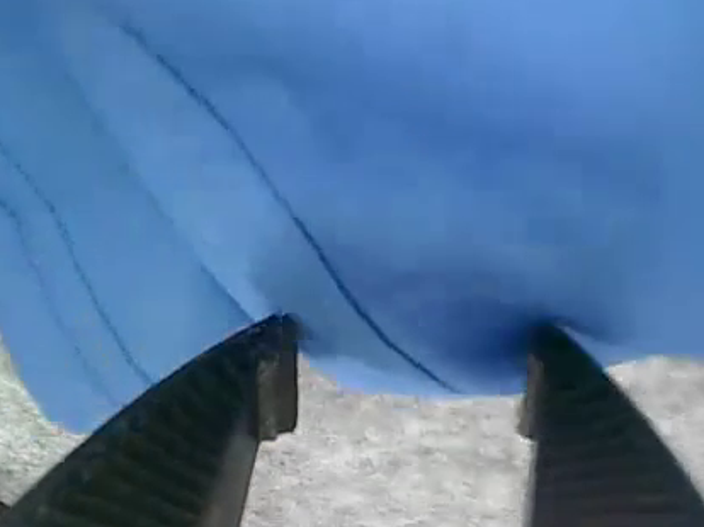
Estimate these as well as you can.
point [424, 410] observed depth: 17.7 centimeters
point [124, 328] observed depth: 16.7 centimeters
point [276, 351] observed depth: 12.2 centimeters
point [101, 407] observed depth: 19.1 centimeters
